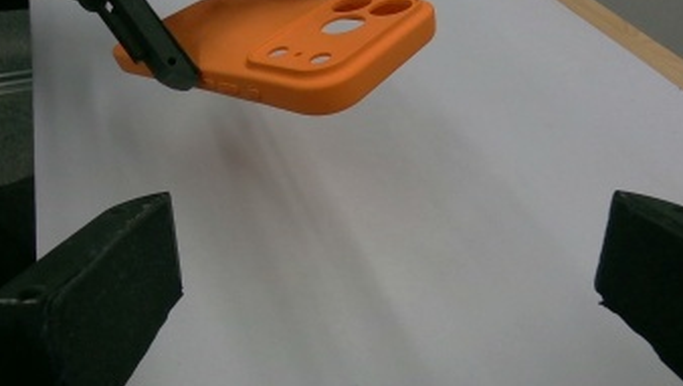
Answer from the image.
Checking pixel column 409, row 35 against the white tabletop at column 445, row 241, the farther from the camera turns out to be the white tabletop at column 445, row 241.
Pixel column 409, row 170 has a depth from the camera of 29 cm.
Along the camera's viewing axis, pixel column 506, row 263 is 25 cm out.
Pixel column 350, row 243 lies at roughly 25 cm from the camera.
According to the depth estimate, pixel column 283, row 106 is 15 cm from the camera.
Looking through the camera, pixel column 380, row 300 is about 23 cm away.
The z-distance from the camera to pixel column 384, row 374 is 20 cm.
